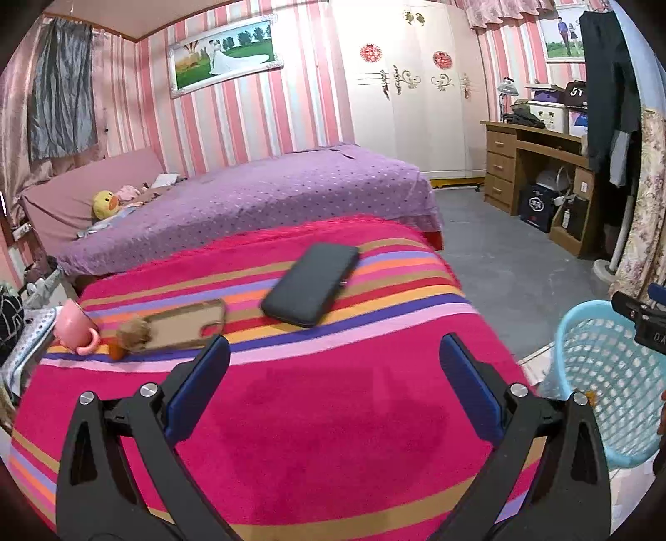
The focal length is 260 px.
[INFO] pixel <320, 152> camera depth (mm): 1926
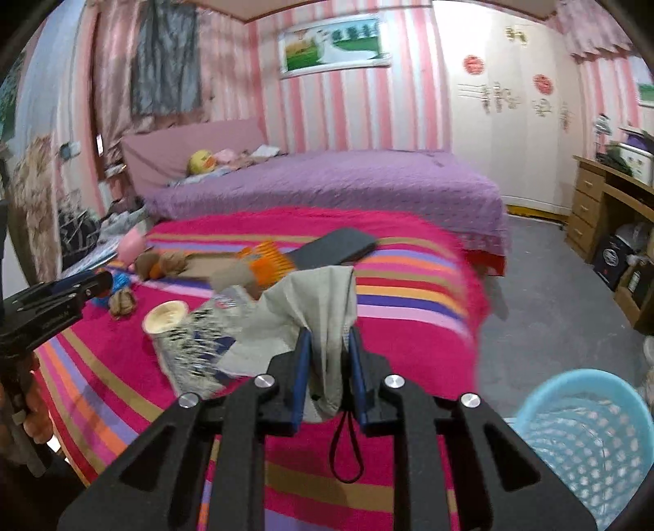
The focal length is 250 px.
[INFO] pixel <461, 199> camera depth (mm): 850
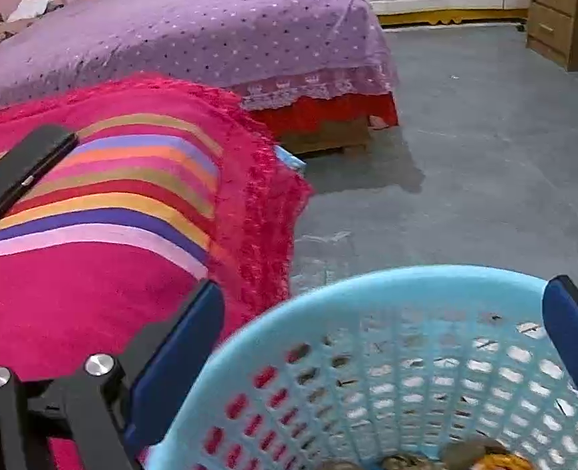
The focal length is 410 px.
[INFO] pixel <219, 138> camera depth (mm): 432
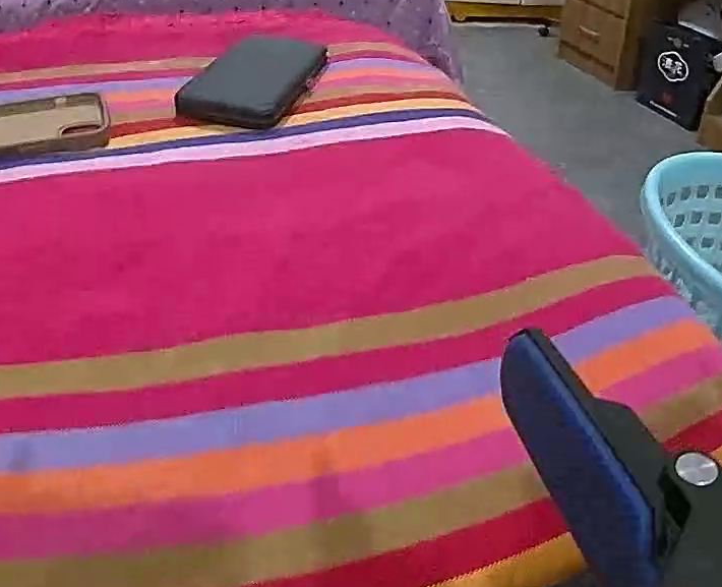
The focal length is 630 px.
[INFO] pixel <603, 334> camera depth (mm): 283
